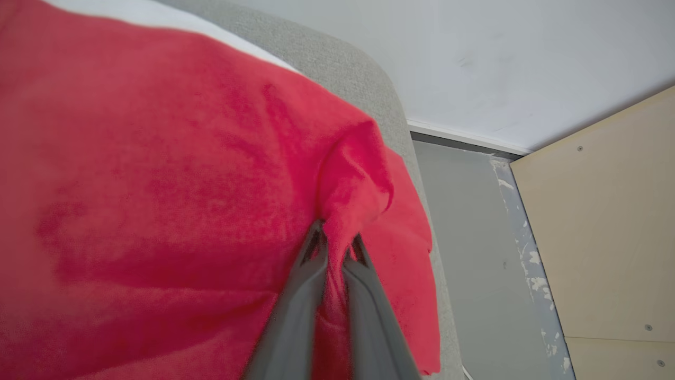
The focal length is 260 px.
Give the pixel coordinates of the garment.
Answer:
(158, 184)

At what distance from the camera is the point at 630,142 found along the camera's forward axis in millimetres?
542

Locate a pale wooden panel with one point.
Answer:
(608, 211)

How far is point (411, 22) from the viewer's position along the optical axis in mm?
423

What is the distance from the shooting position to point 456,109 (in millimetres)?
658

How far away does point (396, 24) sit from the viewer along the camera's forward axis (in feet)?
1.390

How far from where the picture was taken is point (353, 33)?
428 millimetres

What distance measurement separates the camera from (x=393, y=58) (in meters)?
0.481

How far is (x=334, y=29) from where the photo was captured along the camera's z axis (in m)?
0.419

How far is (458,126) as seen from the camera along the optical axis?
0.737 m

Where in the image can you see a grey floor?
(465, 237)
